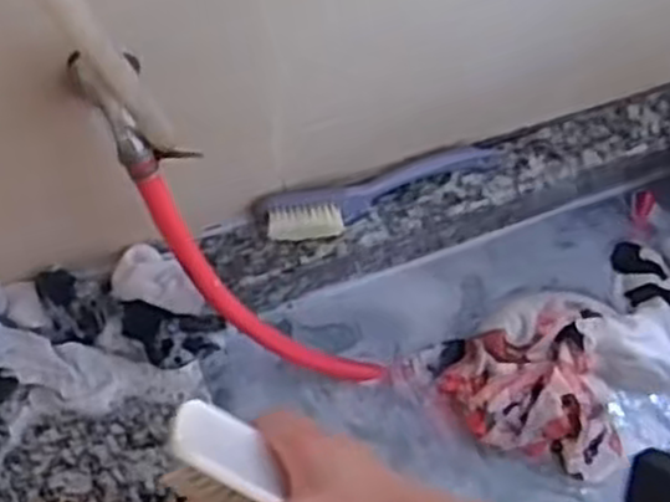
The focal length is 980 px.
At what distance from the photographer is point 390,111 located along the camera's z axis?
33.79 inches

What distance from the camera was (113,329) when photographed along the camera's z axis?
78.4 centimetres

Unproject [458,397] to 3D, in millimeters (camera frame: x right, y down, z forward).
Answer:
(112, 133, 891)

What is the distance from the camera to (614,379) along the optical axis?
901 mm

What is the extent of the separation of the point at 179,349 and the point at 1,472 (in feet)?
0.536

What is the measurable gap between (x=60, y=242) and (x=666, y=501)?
516 mm

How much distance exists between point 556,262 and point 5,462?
552 mm

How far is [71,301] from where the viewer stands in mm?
795

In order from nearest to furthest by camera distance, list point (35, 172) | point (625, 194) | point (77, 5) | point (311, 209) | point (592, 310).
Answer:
point (77, 5), point (35, 172), point (311, 209), point (592, 310), point (625, 194)

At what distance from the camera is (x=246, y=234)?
84.4 centimetres

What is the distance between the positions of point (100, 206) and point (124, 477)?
0.709 feet

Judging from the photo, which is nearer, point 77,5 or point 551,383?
point 77,5

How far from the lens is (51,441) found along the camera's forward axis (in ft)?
2.476

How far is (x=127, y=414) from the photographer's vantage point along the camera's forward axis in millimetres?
764

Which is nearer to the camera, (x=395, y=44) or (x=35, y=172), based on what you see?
(x=35, y=172)

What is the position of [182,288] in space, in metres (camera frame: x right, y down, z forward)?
(-0.123, 0.030, 0.780)

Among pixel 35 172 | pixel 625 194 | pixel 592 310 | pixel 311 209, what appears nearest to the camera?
pixel 35 172

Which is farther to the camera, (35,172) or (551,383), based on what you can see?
(551,383)

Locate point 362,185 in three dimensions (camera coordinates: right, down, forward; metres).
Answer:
(0.024, -0.057, 0.854)

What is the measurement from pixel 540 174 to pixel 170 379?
371 millimetres

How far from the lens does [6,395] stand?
0.758m

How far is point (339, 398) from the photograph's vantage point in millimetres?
909

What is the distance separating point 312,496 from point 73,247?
0.345 meters
